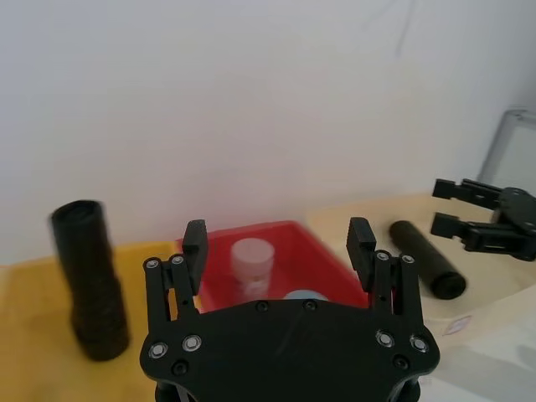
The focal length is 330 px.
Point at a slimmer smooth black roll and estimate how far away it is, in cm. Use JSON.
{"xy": [426, 260], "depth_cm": 52.0}
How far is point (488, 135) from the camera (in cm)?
73.9
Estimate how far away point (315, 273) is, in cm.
45.8
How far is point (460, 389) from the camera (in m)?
0.397
